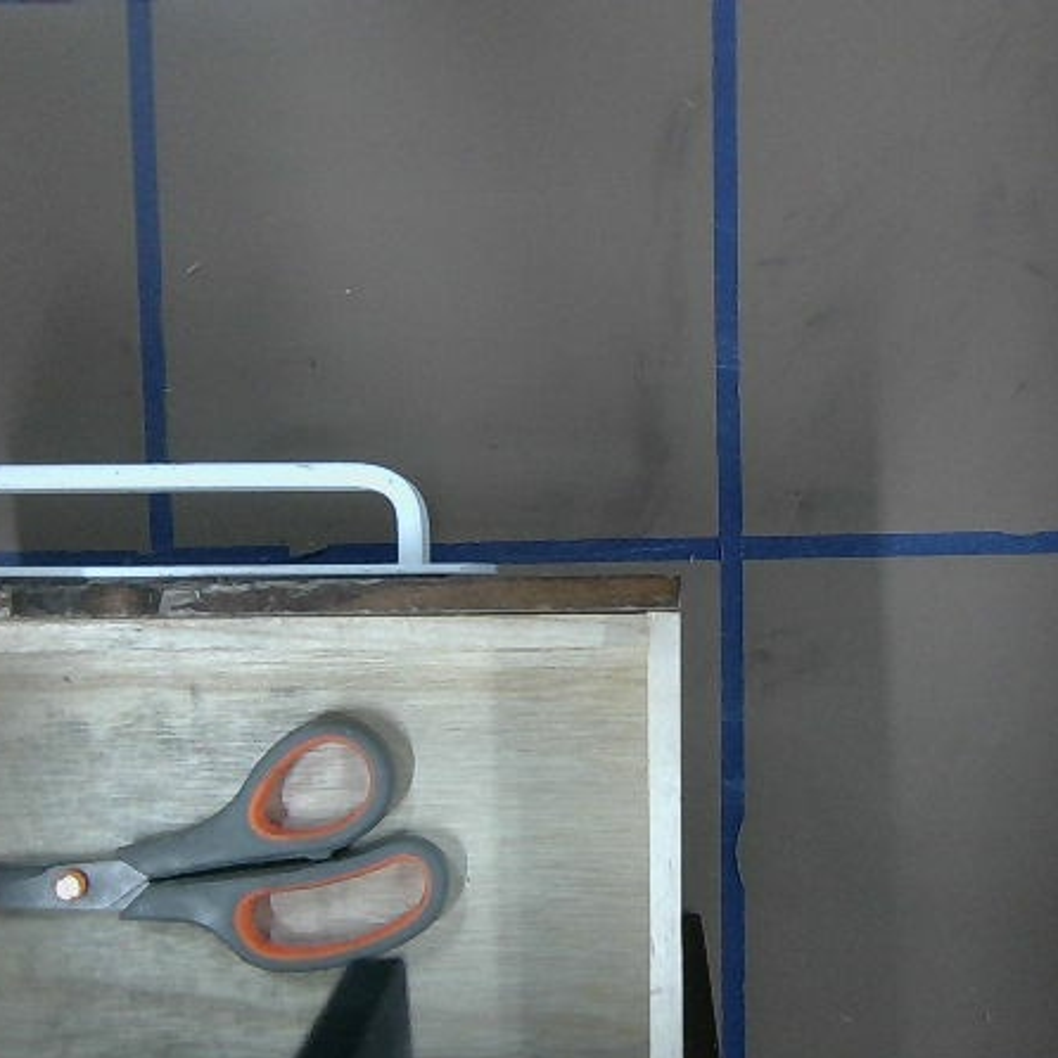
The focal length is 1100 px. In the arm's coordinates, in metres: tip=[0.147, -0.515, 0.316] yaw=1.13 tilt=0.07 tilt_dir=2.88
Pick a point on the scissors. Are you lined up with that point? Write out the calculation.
Scissors: at (200, 869)
Spot straight below the gripper: (694, 682)
Error right in the picture ≈ -0.165 m
Error up in the picture ≈ -0.044 m
Picture right, in the arm's axes = (cos(yaw), sin(yaw)) = (cos(1.13), sin(1.13)) = (0.427, 0.904)
Picture up, in the arm's axes = (-sin(yaw), cos(yaw)) = (-0.904, 0.427)
Move = error right · picture right + error up · picture up = -0.165 · (0.427, 0.904) + (-0.044) · (-0.904, 0.427) = (-0.031, -0.168) m
New position = tip + move = (0.147, -0.515) + (-0.031, -0.168) = (0.116, -0.683) m
Length of the move = √((-0.031)² + (-0.168)²) = 0.171 m
Lined up (within 0.02 m)? 0.171 ≥ 0.02, so no
